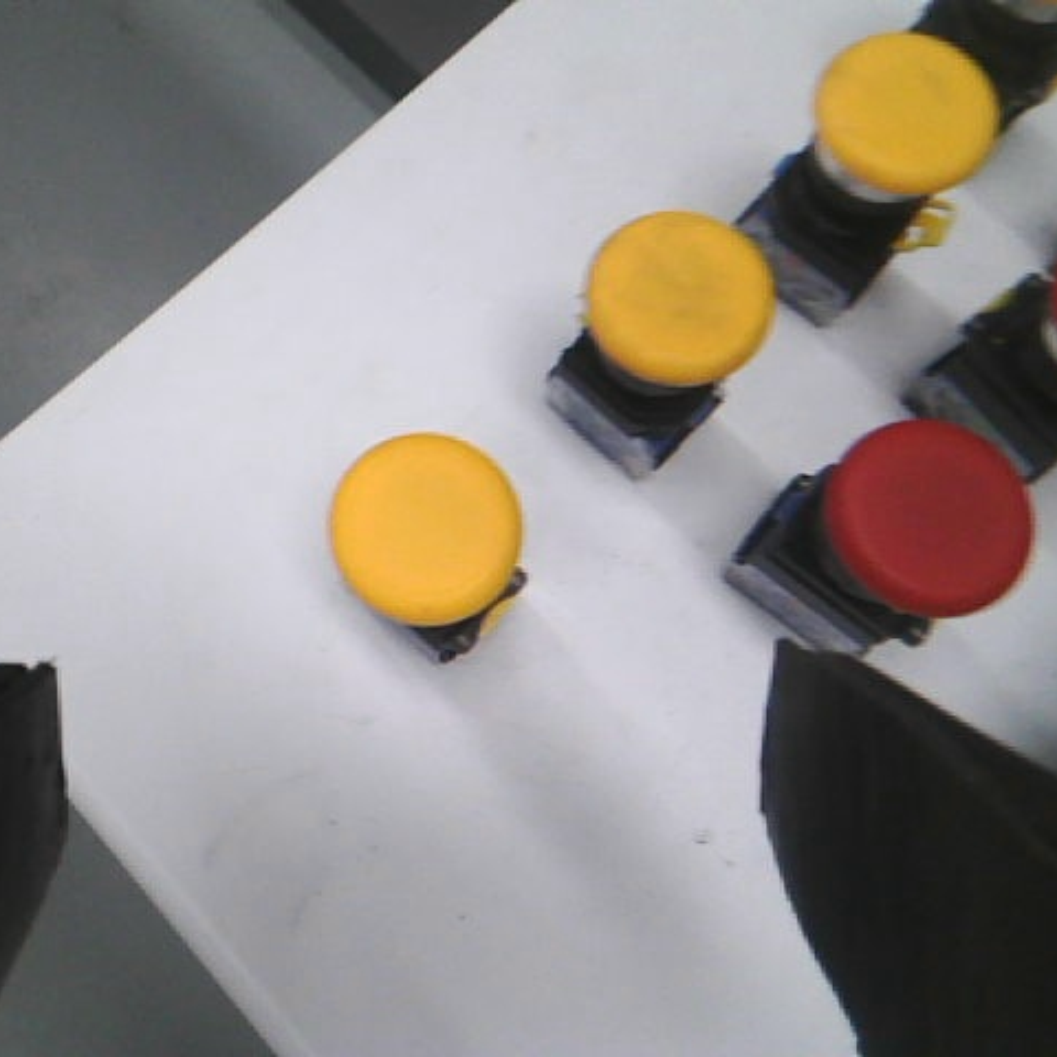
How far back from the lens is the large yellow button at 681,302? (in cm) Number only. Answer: 21.9
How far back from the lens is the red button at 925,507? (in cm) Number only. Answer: 20.7
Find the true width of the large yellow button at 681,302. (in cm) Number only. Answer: 3.7
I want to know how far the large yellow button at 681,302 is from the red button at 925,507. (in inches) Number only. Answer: 2.4
